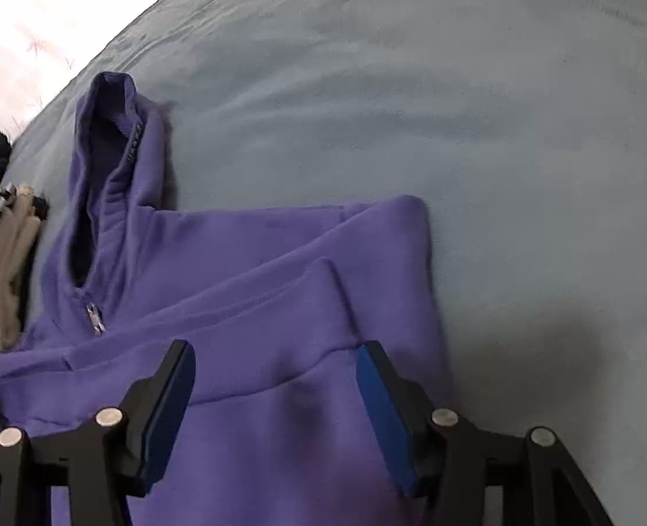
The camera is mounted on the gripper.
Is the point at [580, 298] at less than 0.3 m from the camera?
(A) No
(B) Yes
B
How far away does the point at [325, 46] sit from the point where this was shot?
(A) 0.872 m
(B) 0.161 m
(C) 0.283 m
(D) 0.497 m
C
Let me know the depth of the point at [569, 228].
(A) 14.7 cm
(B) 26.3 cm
A
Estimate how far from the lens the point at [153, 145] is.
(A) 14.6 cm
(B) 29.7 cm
B
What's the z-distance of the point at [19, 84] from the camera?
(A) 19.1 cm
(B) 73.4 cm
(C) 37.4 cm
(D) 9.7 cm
B
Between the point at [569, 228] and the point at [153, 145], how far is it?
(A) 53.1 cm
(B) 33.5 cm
B
